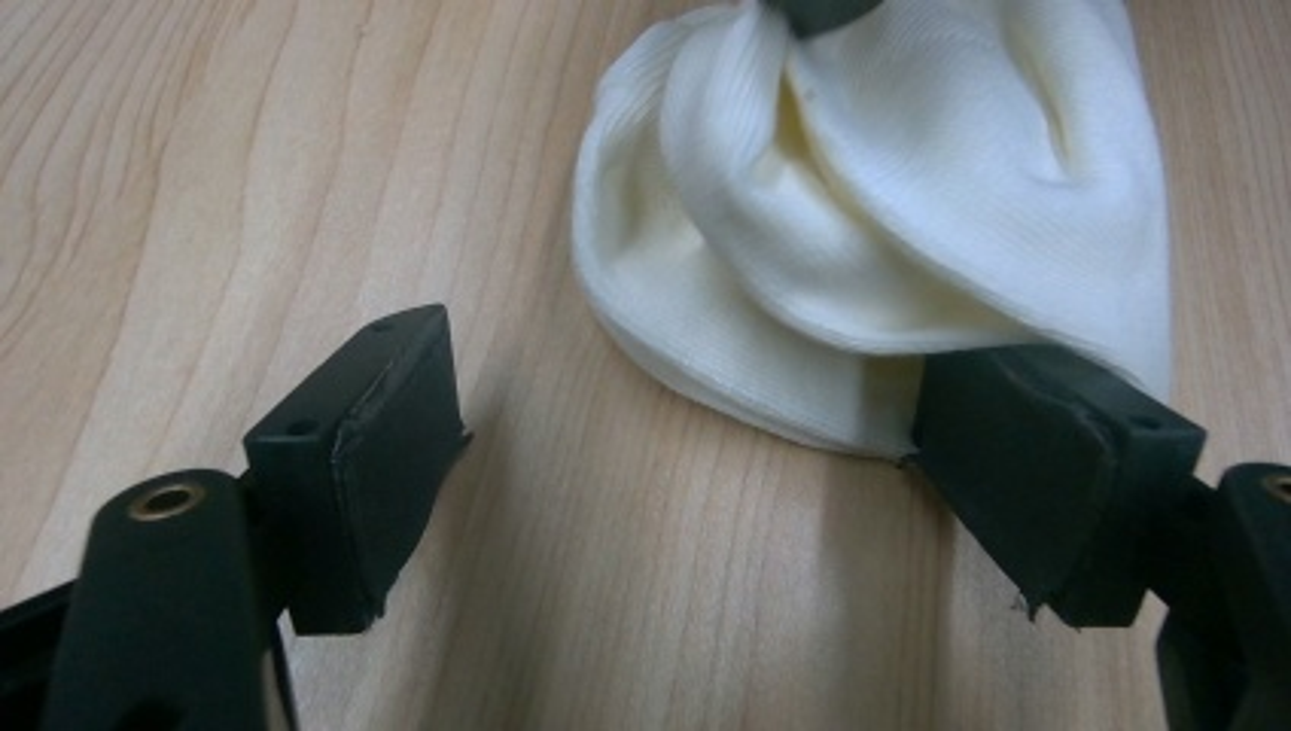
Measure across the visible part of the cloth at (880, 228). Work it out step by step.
Real size ~ 7.1 cm
Opposite edges: (573, 228), (1164, 228)
Apparent size = 1164 - 573 = 591 px
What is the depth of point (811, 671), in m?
0.091
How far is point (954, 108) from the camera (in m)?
0.072
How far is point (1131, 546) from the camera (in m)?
0.062
